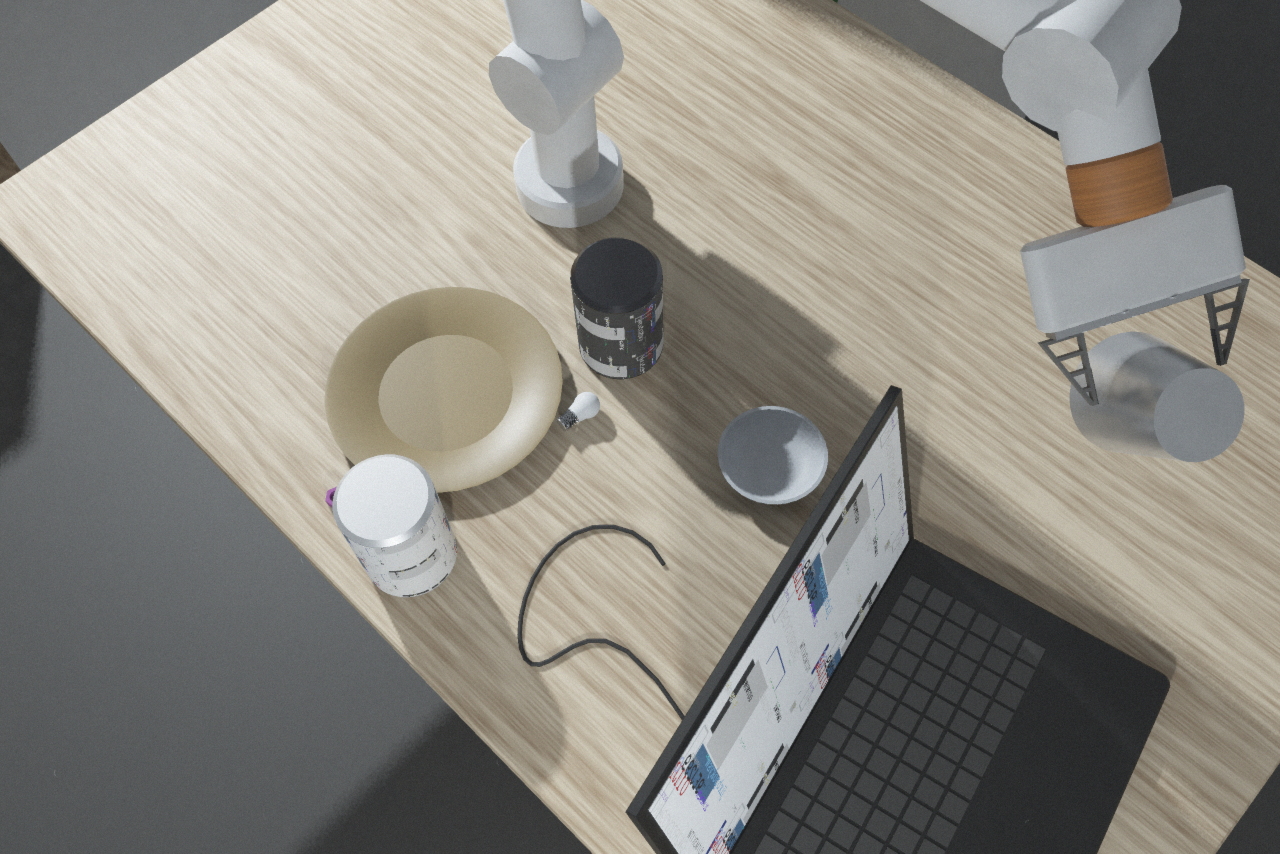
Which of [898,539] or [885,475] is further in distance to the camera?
[898,539]

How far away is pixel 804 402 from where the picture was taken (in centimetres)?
101.1

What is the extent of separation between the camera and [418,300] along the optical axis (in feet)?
3.454

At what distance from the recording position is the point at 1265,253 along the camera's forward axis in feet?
5.911

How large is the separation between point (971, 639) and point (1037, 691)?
0.059m

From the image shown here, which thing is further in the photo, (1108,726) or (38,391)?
(38,391)

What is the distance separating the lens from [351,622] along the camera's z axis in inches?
61.31

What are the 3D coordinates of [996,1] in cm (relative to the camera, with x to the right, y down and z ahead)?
(21.8, -26.0, 72.6)

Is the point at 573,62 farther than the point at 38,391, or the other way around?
the point at 38,391

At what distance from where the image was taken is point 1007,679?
0.883m

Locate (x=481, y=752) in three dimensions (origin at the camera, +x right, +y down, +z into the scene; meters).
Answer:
(-0.196, 0.403, 1.474)

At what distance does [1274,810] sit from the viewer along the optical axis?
4.658ft

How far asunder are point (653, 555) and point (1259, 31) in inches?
66.18

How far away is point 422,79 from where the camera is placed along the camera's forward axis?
1197 millimetres

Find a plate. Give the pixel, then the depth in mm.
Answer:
(445,385), 1023 mm

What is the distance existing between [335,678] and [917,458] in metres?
0.872

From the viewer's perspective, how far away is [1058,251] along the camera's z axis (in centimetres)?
76.4

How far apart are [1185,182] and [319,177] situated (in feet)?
4.534
